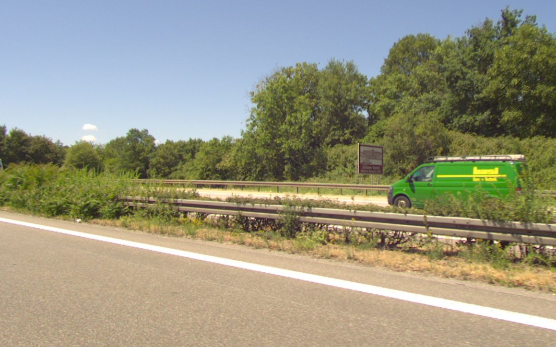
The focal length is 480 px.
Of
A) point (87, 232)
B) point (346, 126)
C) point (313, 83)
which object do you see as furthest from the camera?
point (313, 83)

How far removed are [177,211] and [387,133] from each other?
31.6 m

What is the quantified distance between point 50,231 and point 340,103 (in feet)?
133

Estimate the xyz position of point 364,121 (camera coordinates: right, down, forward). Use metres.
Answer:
(9.48, -5.57, 51.40)

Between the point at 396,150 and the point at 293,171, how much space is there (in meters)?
11.4

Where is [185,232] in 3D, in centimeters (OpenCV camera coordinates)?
(-223, 138, 1179)

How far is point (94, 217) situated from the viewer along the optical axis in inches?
624

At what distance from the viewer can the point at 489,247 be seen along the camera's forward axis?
279 inches

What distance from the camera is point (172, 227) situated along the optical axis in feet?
41.0

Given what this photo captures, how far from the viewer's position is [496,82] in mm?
32433

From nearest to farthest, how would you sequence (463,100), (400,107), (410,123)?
(410,123)
(463,100)
(400,107)

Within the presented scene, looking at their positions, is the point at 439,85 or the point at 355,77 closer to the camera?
the point at 439,85

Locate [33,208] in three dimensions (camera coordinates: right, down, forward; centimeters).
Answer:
(-888, 123, 1786)

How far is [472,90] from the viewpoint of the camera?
35067 mm

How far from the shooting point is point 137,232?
12029 millimetres

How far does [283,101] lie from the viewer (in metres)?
46.5

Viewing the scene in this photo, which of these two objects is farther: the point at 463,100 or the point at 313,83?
the point at 313,83

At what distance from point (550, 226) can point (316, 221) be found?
426 cm

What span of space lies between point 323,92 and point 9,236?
41.9 m

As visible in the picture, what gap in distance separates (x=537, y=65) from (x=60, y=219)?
29006 millimetres

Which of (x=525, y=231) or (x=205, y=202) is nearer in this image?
(x=525, y=231)

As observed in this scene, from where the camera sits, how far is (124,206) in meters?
14.8

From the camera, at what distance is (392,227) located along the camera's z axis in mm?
8356
